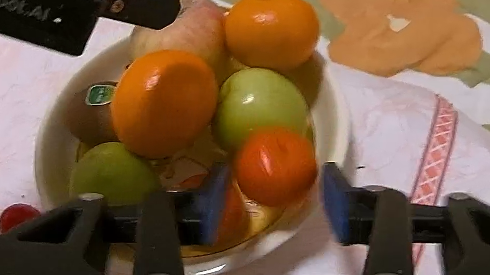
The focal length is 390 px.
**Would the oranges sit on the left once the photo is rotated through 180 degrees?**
No.

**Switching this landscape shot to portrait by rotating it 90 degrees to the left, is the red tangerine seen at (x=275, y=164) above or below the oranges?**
Above.

